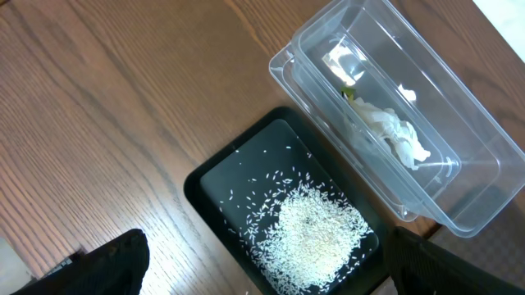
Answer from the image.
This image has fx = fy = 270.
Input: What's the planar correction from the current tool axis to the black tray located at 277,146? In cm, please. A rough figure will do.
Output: right 2, down 10
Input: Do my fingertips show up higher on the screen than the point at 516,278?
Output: yes
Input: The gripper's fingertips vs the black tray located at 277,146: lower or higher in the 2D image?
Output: lower
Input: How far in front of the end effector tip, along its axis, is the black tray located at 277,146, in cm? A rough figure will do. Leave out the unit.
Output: 29
